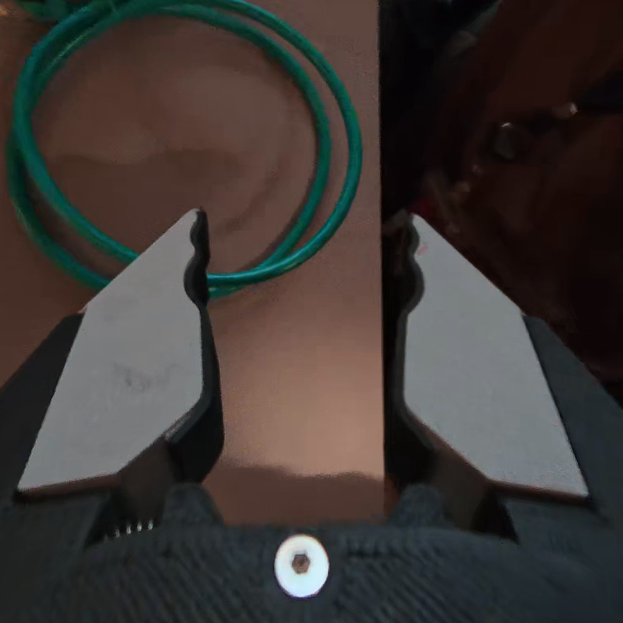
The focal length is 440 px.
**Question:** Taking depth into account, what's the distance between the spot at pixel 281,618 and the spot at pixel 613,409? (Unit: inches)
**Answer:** 2.3 in

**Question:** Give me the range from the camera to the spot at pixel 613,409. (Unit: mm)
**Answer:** 75 mm

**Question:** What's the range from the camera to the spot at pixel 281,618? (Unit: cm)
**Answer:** 5.0 cm

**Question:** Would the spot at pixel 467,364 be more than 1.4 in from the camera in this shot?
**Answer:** Yes

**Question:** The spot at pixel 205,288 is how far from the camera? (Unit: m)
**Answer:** 0.110 m

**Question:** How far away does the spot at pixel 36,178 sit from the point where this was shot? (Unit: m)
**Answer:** 0.165 m

